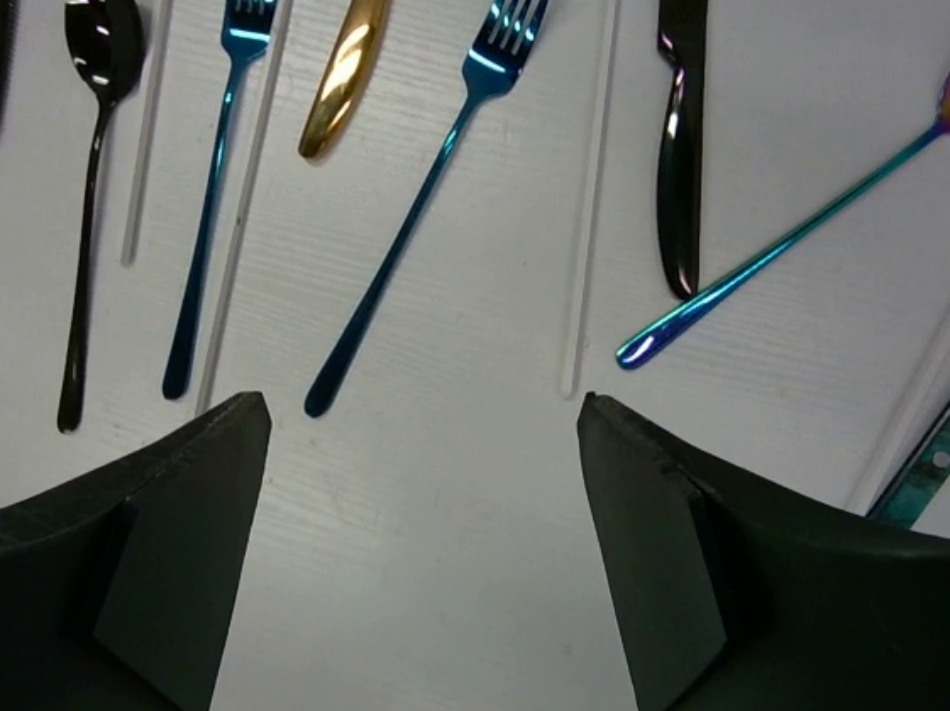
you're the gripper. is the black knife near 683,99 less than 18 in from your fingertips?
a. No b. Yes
b
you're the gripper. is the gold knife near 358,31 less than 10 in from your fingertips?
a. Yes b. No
a
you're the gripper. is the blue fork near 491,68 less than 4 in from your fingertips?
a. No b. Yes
a
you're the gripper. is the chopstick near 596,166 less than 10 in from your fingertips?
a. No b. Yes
b
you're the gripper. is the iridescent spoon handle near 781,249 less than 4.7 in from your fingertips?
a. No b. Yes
a
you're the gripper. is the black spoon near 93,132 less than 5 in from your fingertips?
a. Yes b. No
b
